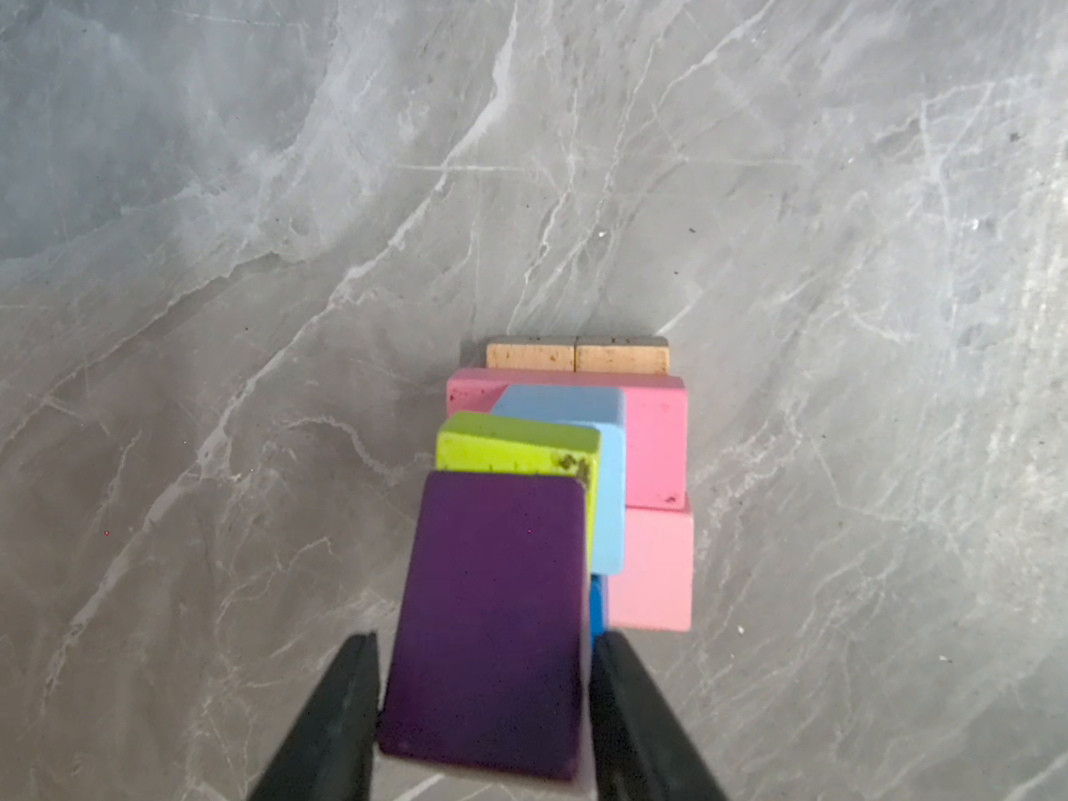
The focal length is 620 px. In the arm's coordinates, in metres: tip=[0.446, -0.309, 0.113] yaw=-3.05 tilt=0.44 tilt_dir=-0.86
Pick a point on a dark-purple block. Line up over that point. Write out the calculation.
Dark-purple block: pixel (485, 655)
Spot straight below the gripper: (480, 676)
Gap right in the image ≈ 0.001 m
Gap up in the image ≈ 0.005 m
Image right, in the arm's axes = (cos(yaw), sin(yaw)) = (cos(-3.05), sin(-3.05)) = (-0.996, -0.091)
Image up, in the arm's axes = (-sin(yaw), cos(yaw)) = (0.091, -0.996)
Move = gap right · image right + gap up · image up = 0.001 · (-0.996, -0.091) + 0.005 · (0.091, -0.996) = (-0.001, -0.005) m
Goal = tip + move = (0.446, -0.309) + (-0.001, -0.005) = (0.445, -0.314) m
Length of the move = √((-0.001)² + (-0.005)²) = 0.005 m
Lined up before the move (within 0.02 m)? 0.005 < 0.02, so yes
